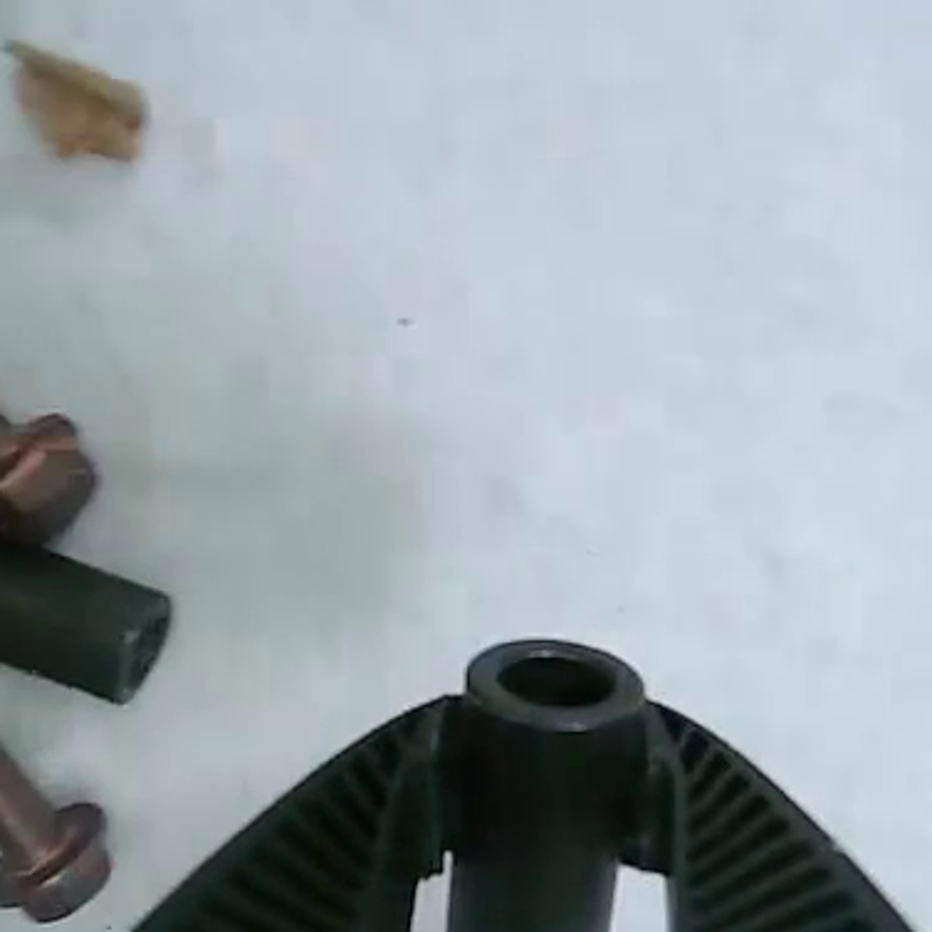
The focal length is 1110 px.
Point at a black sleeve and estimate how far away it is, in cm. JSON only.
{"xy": [547, 854], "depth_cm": 12.4}
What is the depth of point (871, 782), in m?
0.187
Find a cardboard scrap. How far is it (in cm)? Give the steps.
Position in the image: (80, 105)
Edges: (15, 89), (141, 135)
Apparent size = √((141 − 15)² + (135 − 89)²) = 134 px
Real size ≈ 1.9 cm
Distance from the camera = focal length × real size / apparent size = 1110 × 1.9 / 134 = 15.7 cm
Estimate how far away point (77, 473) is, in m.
0.164
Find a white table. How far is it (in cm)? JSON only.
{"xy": [868, 372], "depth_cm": 17.1}
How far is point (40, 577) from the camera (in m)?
0.162
